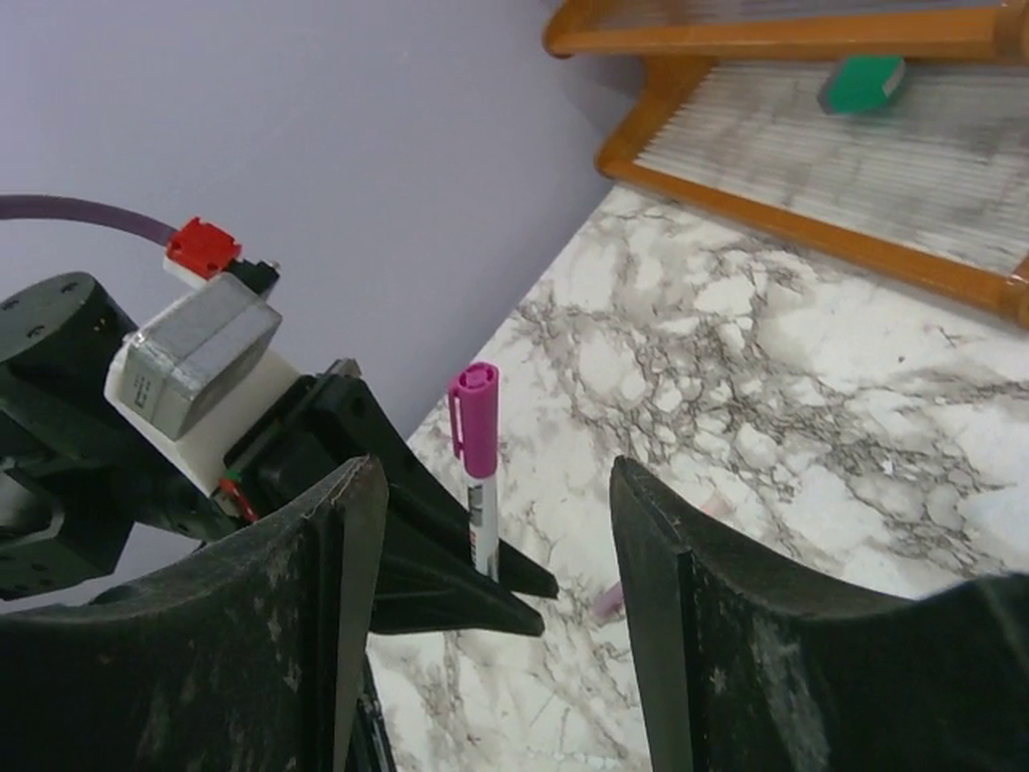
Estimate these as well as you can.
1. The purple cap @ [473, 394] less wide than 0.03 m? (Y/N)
Y
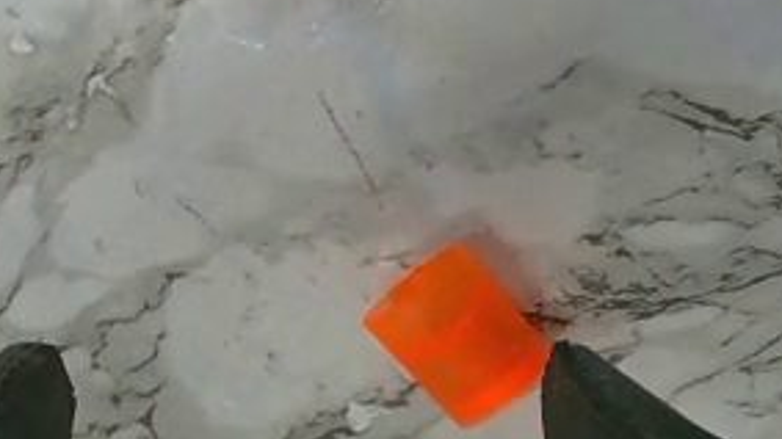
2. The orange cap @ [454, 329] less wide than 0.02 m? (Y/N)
N
